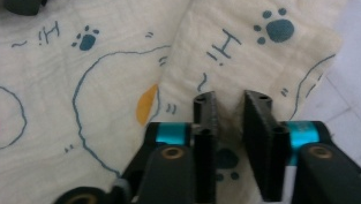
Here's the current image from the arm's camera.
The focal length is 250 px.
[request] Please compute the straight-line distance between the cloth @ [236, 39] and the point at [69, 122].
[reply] ~3.5in
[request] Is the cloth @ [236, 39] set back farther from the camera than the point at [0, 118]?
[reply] No
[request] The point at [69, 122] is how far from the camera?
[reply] ~5.0in
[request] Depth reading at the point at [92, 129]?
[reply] ~4.9in
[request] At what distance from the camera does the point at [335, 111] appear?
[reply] ~4.3in
